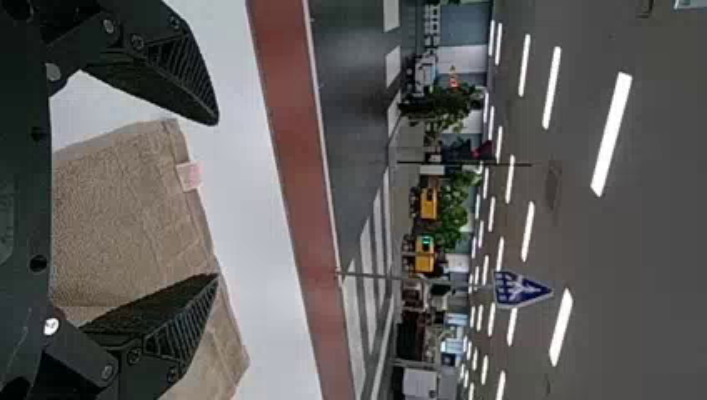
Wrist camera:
If the picture were rotated 90 degrees clockwise, would the pinkish tag at (187, 170) appear above or below the blue sign?

above

In the camera image, which way does the gripper travel when it goes straight from the blue sign over to the pinkish tag at (187, 170): left or right?

left

If this scene were split into depth-ordered layers for compositing, would the layer for the pinkish tag at (187, 170) sit below the layer for the blue sign?

no

Would the blue sign need a longer hook than the pinkish tag at (187, 170) to pull it in to the camera?

yes

